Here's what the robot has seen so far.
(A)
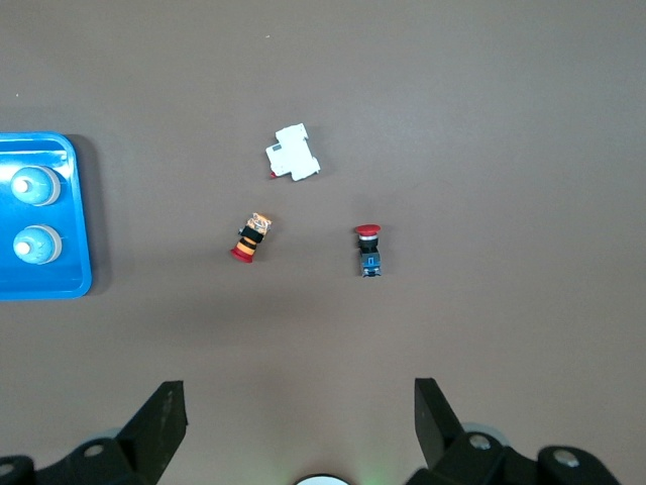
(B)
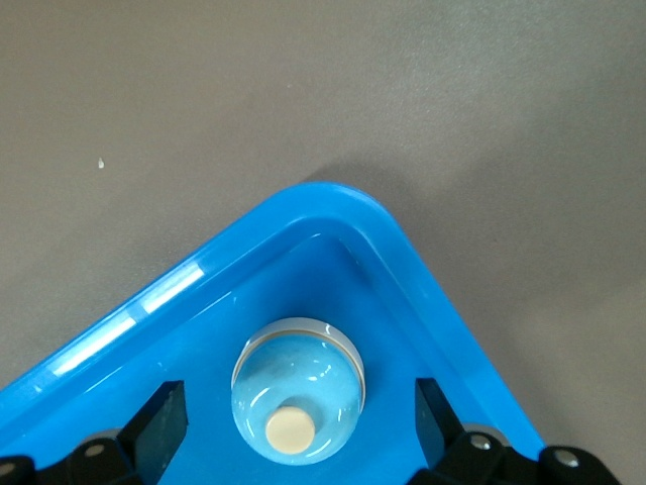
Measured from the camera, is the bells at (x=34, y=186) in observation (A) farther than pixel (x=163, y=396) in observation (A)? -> Yes.
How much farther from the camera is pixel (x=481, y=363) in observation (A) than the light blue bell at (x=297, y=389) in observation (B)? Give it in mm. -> 512 mm.
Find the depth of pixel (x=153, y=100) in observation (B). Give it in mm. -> 180 mm.
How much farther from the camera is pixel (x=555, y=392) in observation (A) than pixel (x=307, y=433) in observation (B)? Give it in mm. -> 523 mm.
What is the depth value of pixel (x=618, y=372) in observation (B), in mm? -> 193 mm.
